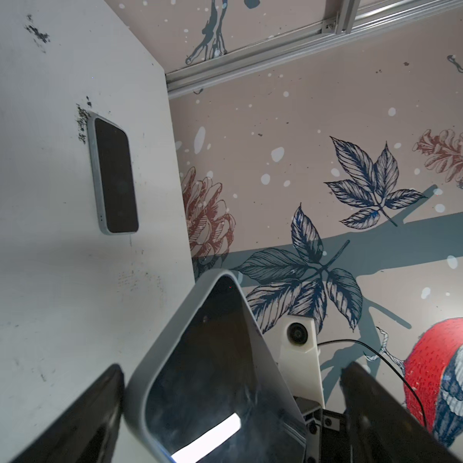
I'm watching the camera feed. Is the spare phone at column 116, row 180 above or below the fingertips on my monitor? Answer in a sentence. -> The spare phone at column 116, row 180 appears above the fingertips in the photo.
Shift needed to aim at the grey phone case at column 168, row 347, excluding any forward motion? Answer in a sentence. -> It needs 2.2cm left and 1.5cm up.
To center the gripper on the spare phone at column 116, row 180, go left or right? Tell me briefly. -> Going by the photo, left.
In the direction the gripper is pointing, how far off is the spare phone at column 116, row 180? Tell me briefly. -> Roughly 29.5cm ahead of the tips.
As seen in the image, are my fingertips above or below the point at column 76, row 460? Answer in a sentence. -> In the image, the fingertips are above the point at column 76, row 460.
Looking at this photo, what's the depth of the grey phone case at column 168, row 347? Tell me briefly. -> Maybe 8.7cm.
